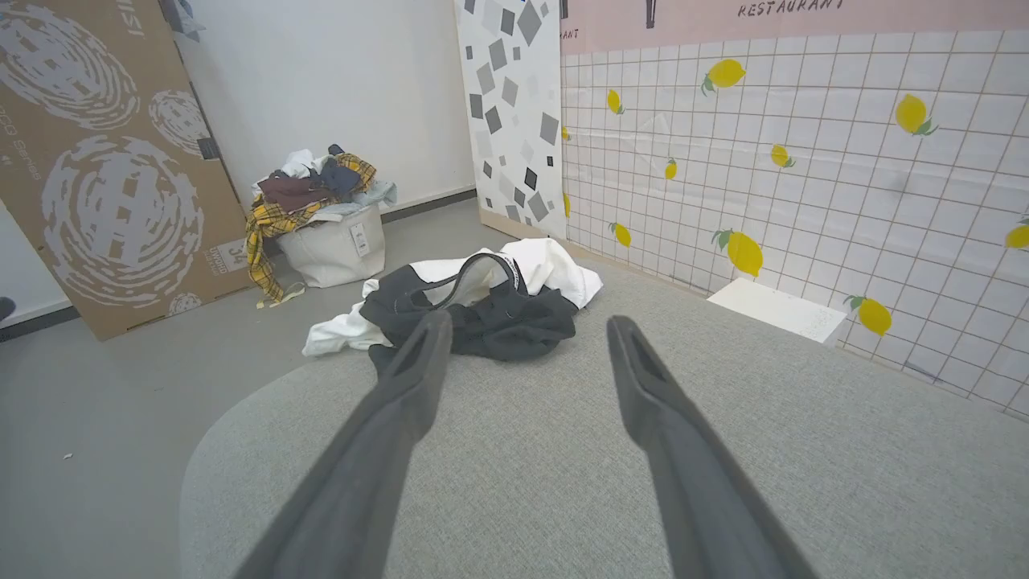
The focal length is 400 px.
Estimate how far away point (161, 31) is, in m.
1.087
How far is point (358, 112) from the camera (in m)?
1.683
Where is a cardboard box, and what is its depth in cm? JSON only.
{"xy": [116, 191], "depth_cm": 115.8}
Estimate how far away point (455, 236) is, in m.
1.709
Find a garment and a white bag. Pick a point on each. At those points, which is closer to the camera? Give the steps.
Garment: pixel (512, 324), depth ≈ 36.1 cm
White bag: pixel (334, 250), depth ≈ 135.2 cm
Compare the depths: 36.1 < 135.2
Closer to the camera: garment
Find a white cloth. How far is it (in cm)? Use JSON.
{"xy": [544, 262], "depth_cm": 42.1}
